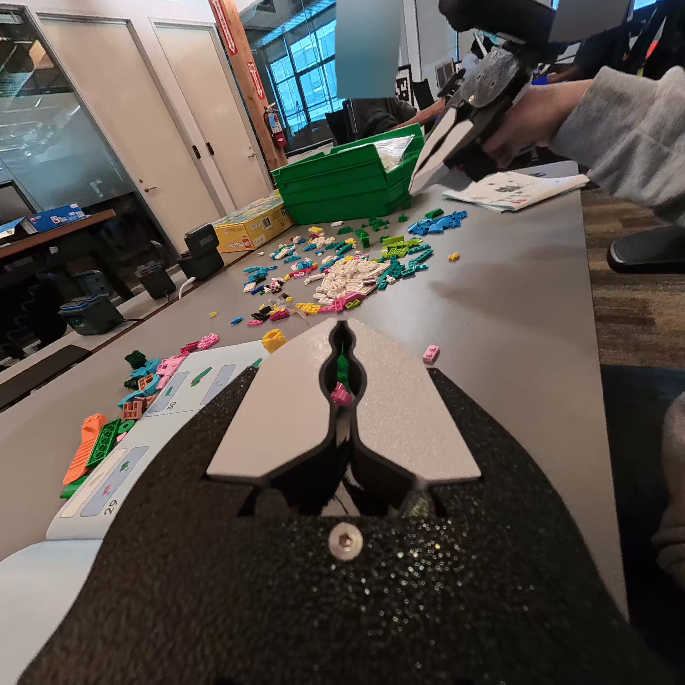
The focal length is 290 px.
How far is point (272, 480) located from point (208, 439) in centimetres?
2.1

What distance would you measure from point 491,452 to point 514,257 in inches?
12.80

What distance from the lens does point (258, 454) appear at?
0.068 m

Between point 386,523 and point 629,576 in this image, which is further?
point 629,576

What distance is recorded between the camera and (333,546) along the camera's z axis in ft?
0.164

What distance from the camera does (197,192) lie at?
13.199ft

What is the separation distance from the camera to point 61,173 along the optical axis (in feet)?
9.506

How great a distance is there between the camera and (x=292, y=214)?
28.26 inches

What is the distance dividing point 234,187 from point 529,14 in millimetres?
5087

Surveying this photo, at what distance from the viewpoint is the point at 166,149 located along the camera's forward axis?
364.3 cm

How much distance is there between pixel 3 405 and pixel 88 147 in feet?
13.442

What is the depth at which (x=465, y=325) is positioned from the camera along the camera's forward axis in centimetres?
25.6

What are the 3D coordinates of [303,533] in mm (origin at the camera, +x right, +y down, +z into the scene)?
(-7, 34, 50)

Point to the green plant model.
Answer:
(343, 365)

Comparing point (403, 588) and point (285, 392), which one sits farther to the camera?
point (285, 392)

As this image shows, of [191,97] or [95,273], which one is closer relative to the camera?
[95,273]

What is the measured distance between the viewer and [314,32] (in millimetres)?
4723

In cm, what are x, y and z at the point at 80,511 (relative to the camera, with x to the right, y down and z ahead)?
(-18.1, 11.7, 19.9)
